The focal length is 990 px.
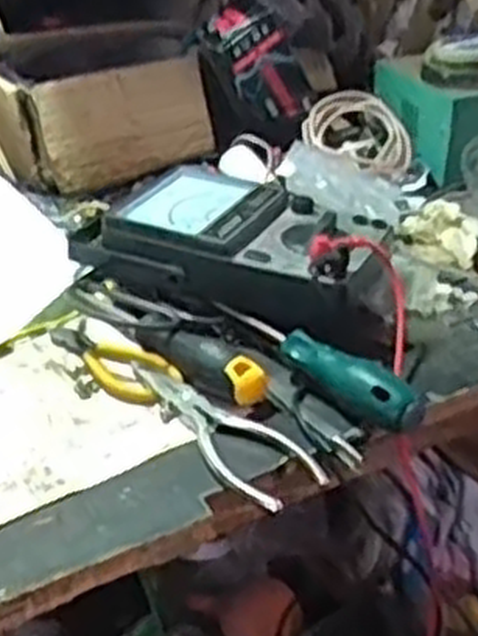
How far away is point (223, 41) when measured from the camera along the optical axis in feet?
2.51

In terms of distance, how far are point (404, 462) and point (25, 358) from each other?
254 millimetres

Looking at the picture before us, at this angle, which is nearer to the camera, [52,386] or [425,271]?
[52,386]

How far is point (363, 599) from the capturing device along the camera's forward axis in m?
0.67

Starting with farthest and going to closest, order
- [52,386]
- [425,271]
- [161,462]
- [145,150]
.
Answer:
[145,150] > [425,271] > [52,386] > [161,462]

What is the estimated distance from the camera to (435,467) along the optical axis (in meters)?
0.65

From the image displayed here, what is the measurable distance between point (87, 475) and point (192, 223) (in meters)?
0.19

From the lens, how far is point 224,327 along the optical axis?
2.047 feet

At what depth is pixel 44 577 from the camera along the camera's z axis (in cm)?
45.7

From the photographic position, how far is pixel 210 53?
0.79 m

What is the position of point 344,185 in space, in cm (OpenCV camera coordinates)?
(7.7, -9.7, 73.8)

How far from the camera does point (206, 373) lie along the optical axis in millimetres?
571

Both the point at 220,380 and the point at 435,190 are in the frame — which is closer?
the point at 220,380

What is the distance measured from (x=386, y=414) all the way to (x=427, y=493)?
140mm

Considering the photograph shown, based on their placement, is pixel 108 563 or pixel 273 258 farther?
pixel 273 258

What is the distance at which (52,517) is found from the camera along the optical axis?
490 mm

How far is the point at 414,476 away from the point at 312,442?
14.7cm

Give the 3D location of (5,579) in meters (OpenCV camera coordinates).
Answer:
(-0.109, 0.123, 0.456)

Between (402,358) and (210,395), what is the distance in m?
0.11

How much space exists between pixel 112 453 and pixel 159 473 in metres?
0.03

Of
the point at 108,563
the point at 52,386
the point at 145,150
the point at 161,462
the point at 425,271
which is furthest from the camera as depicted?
the point at 145,150

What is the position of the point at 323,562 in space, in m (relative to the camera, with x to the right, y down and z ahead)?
(0.056, 0.163, 0.664)

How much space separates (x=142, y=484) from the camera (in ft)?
1.67
